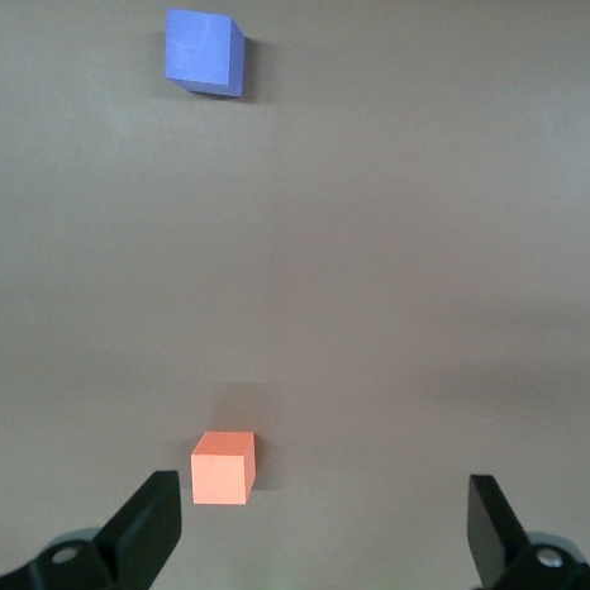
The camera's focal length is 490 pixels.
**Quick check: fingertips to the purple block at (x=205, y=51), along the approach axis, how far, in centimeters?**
Approx. 32.6 centimeters

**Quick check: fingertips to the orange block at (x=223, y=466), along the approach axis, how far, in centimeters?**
Approx. 37.3 centimeters

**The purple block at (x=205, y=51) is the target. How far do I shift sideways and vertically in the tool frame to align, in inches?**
Left: 5.2 inches and up: 10.4 inches

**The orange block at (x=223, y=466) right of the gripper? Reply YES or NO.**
NO

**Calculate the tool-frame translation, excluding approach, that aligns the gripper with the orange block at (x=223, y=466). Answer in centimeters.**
Left: 14.2 centimeters and down: 16.6 centimeters

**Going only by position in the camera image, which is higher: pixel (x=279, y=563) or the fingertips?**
The fingertips

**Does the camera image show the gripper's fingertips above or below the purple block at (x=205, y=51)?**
Below

